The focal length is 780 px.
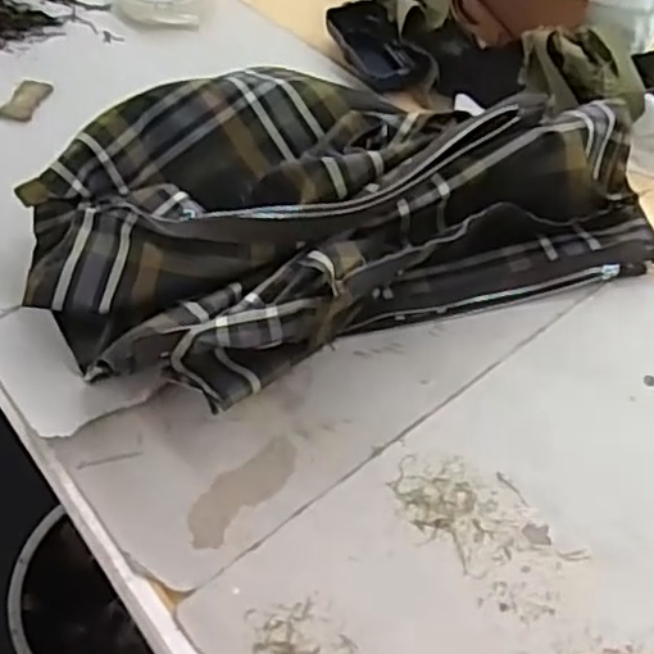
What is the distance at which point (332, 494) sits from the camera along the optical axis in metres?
0.428

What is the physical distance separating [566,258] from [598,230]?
4.1cm

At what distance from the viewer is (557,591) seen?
39.5cm

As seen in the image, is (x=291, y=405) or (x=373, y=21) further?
(x=373, y=21)

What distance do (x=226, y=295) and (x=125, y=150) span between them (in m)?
0.144

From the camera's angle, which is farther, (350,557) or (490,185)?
(490,185)

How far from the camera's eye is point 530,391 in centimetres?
46.7

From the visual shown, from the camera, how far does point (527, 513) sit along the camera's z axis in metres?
0.420

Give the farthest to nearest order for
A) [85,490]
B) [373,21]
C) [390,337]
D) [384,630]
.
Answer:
[373,21]
[390,337]
[85,490]
[384,630]

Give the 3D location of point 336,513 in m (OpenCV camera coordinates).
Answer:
(0.005, 0.100, 0.421)

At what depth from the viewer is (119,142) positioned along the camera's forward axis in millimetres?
518

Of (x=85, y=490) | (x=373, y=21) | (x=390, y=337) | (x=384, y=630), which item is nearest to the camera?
(x=384, y=630)

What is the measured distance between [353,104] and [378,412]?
0.244 m

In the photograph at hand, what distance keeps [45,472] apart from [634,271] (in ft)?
1.268

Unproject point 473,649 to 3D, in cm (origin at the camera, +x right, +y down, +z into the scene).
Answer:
(7.0, 15.4, 37.8)

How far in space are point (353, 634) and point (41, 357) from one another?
246mm

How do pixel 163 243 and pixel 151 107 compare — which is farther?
pixel 151 107

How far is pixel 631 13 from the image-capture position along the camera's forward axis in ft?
1.961

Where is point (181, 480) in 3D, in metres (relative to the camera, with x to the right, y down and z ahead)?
(-0.081, 0.085, 0.433)

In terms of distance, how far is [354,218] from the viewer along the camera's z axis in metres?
0.456

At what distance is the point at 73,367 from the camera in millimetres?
472

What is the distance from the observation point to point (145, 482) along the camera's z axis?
0.434 meters

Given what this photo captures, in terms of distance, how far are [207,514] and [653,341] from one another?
289mm
